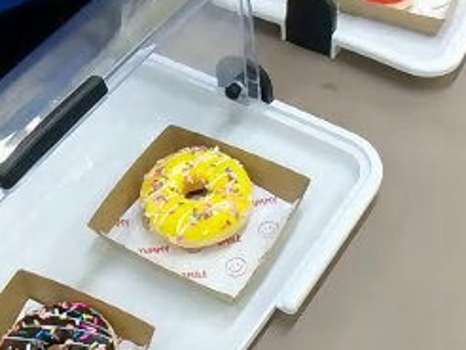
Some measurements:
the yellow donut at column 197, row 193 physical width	9 cm
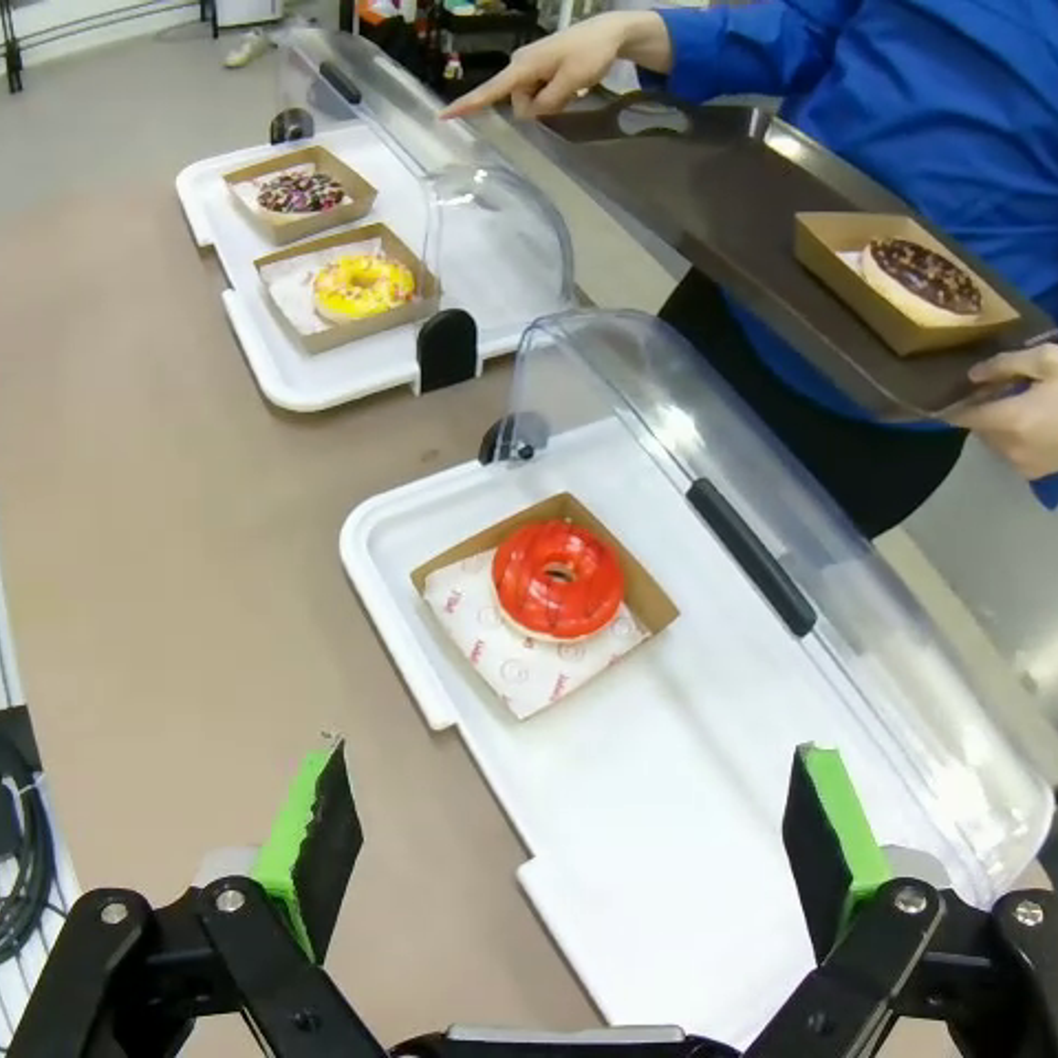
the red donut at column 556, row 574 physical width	9 cm
